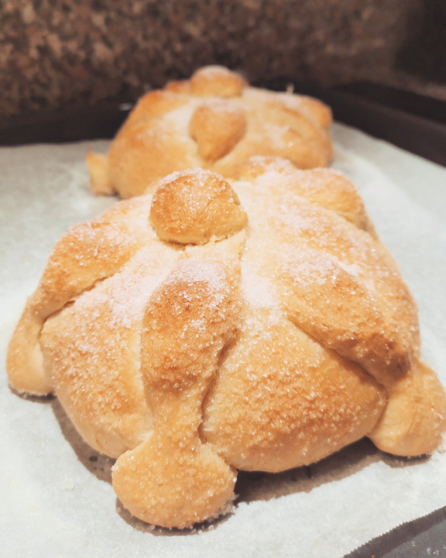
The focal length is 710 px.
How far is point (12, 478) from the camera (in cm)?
27.3
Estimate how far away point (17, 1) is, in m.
0.411
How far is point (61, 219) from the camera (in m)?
0.390
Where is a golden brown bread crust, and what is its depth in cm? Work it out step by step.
Position in the image: (210, 132)
Endpoints: (88, 154), (329, 111)
Apparent size = √((329 − 88)² + (154 − 111)²) = 245 px
True size ≈ 13.5 cm
Distance from the camera = focal length × true size / apparent size = 710 × 13.5 / 245 = 39.1 cm
